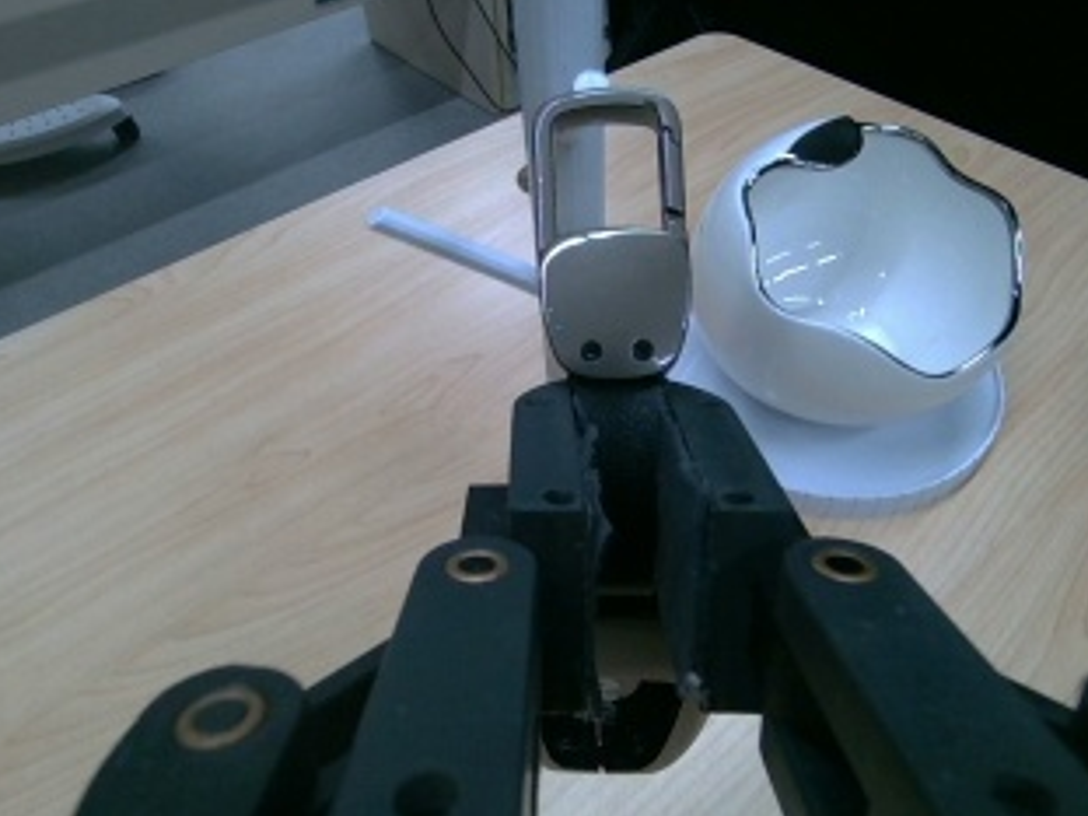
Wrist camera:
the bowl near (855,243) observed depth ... 36 centimetres
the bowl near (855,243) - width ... 13 centimetres
